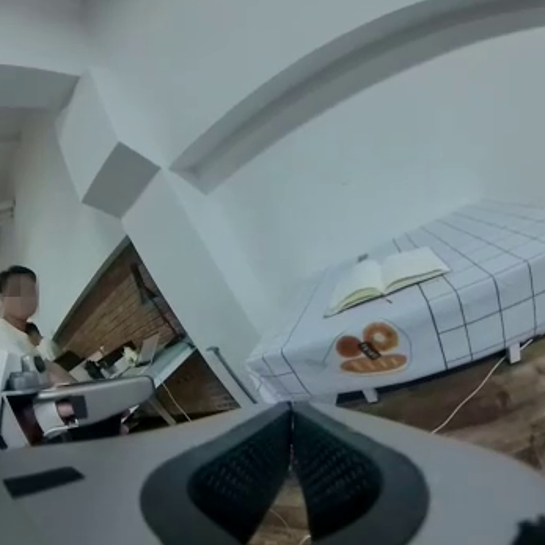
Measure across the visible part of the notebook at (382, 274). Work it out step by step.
Real span ≈ 28.1 cm
Edge pixels: (331, 294), (436, 255)
Span in pixels = sqrt((436 - 331)^2 + (294 - 255)^2) = 112 px
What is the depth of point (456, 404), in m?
0.86
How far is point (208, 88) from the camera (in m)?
0.70
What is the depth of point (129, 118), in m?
0.74
